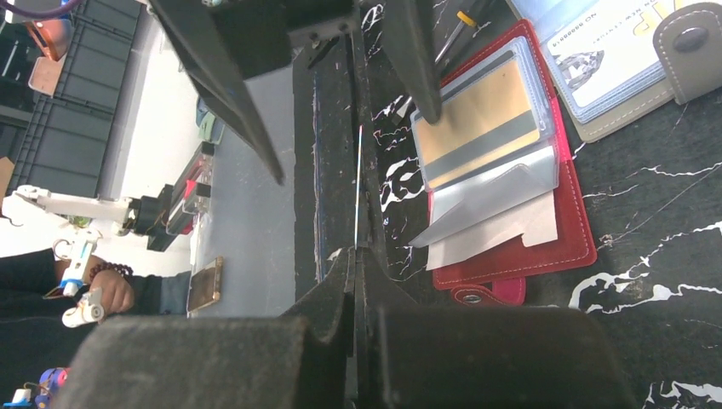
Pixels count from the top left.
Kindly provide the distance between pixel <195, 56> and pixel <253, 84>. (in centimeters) 59.2 cm
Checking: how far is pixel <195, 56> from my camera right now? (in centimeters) 16.2 cm
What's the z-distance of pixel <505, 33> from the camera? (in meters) 0.244 m
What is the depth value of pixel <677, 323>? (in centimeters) 15.8 cm
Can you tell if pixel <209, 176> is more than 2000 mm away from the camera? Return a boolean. false
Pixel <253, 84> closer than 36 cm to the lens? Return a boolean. false
